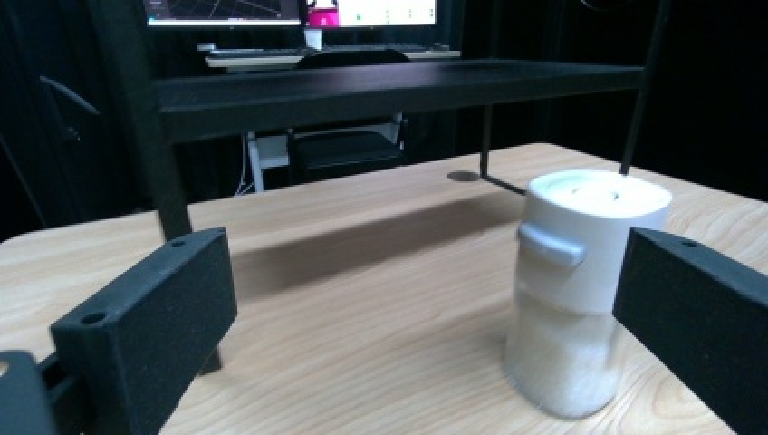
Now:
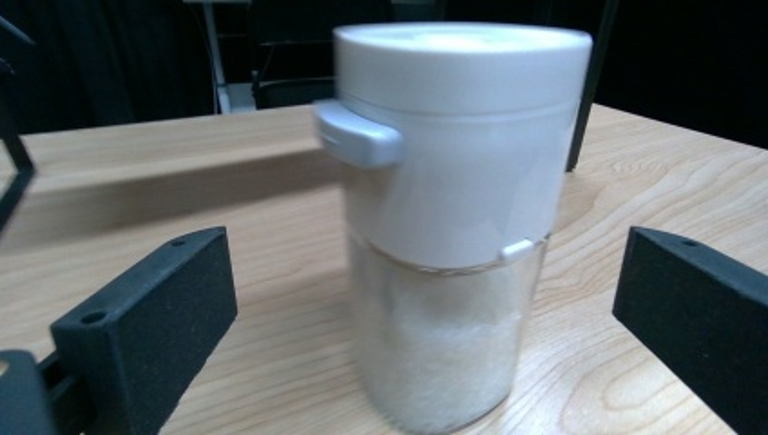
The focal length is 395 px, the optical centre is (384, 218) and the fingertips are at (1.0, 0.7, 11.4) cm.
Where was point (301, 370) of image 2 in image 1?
[474, 383]
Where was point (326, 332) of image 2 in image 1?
[479, 357]
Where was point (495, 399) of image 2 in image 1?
[609, 397]
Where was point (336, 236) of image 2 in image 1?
[453, 288]
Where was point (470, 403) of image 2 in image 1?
[597, 397]
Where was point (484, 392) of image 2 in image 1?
[605, 391]
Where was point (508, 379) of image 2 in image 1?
[616, 384]
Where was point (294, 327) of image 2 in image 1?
[454, 355]
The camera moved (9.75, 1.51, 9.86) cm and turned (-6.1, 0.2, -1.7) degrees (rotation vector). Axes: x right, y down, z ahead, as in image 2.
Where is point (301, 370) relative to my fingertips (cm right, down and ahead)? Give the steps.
In image 1: (474, 383)
Lens distortion: small
Corrected for the turn = (474, 383) rotated by (6.1, -0.2, 1.7) degrees = (465, 338)
Shift in x = 465 - 301 = 164 px
Pixels from centre = 465 - 384 = 81 px
Depth = (focal length * move right - pixels from centre * move ahead) / shift = (395 * 9.75 - 81 * 9.86) / 164 = (3851.25 - 798.66) / 164 = 3052.59 / 164 = 18.6 cm
Right of the camera = (x - centre x) * depth / focal length = (301 - 384) * 18.6 / 395 = -3.9 cm
Down from the camera = (y - centre y) * depth / focal length = (370 - 218) * 18.6 / 395 = 7.2 cm
Offset = (right, down, depth) - fingertips = (-3.9, 7.2, 18.6) - (1.0, 0.7, 11.4) = (-4.9, 6.5, 7.2) cm
Between the fingers? no
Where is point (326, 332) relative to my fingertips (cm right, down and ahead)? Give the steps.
In image 1: (479, 357)
Lens distortion: small
Corrected for the turn = (479, 357) rotated by (6.1, -0.2, 1.7) degrees = (471, 314)
Shift in x = 471 - 326 = 145 px
Pixels from centre = 471 - 384 = 87 px
Depth = (focal length * move right - pixels from centre * move ahead) / shift = (395 * 9.75 - 87 * 9.86) / 145 = (3851.25 - 857.82) / 145 = 2993.43 / 145 = 20.6 cm
Right of the camera = (x - centre x) * depth / focal length = (326 - 384) * 20.6 / 395 = -3.0 cm
Down from the camera = (y - centre y) * depth / focal length = (332 - 218) * 20.6 / 395 = 5.9 cm
Offset = (right, down, depth) - fingertips = (-3.0, 5.9, 20.6) - (1.0, 0.7, 11.4) = (-4.0, 5.2, 9.2) cm
Between the fingers? no
